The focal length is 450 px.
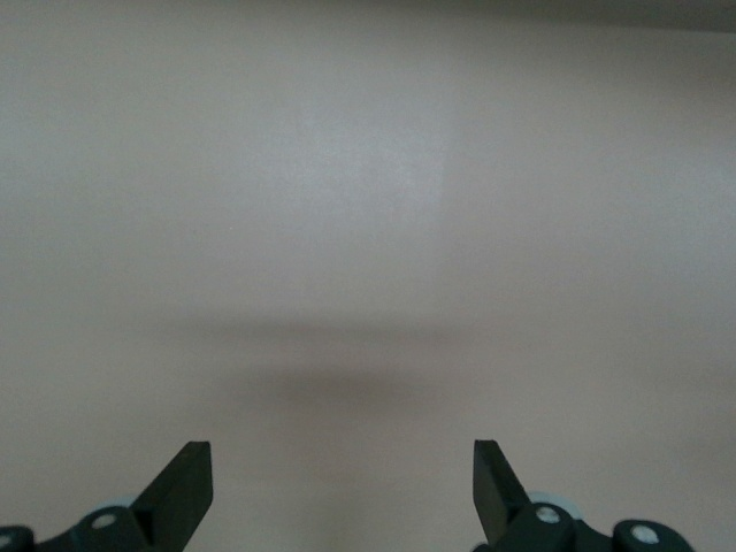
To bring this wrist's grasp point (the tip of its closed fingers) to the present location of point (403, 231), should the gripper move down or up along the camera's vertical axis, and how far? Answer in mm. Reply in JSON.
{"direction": "up", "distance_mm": 128}

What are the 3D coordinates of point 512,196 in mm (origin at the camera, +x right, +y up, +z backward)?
(191, 115, -602)

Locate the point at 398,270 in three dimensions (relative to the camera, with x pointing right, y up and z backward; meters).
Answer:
(0.036, 0.014, -0.602)

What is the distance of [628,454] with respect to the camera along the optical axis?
65.0 cm

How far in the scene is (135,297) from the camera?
583 mm

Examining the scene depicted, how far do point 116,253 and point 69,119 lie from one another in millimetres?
177

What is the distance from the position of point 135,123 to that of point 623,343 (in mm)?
725

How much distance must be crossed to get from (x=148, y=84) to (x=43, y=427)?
0.473m

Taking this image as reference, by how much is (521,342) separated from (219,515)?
488 mm

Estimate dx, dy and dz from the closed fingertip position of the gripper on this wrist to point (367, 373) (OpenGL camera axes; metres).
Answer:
(0.005, -0.064, -0.448)

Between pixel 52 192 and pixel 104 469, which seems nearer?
pixel 52 192

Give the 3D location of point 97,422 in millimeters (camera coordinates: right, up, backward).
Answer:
(-370, -191, -595)

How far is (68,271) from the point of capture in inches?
22.62

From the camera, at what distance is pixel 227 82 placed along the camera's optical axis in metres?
0.565

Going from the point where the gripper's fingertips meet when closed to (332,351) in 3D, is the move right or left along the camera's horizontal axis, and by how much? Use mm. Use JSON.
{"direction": "left", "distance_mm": 42}

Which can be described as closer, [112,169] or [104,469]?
[112,169]

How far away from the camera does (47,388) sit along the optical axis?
23.10 inches

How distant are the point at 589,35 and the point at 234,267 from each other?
56.5 centimetres

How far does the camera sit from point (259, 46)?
56.3 centimetres

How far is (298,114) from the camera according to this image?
57.4cm

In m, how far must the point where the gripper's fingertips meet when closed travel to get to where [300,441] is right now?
0.487

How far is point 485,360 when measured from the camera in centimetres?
62.2

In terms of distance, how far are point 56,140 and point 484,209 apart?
558 millimetres

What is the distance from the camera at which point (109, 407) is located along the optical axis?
1.951ft

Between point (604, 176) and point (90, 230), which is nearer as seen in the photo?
point (90, 230)
